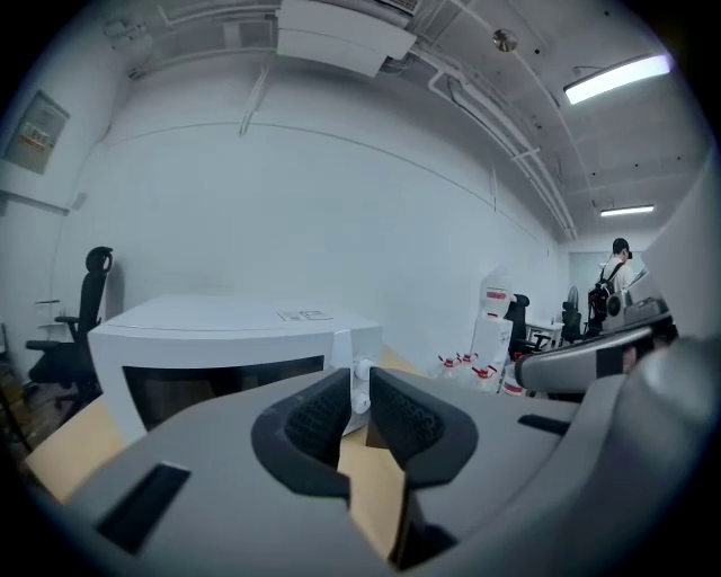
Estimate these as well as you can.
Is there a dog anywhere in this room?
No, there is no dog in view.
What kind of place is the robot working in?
It is in an indoor room with plain white walls, office chairs and exposed pipes on the ceiling.
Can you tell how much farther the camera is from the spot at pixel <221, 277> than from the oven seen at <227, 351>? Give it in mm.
744
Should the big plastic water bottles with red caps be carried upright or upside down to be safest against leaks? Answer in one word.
Upright
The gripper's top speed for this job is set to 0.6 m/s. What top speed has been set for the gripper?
0.6 m/s
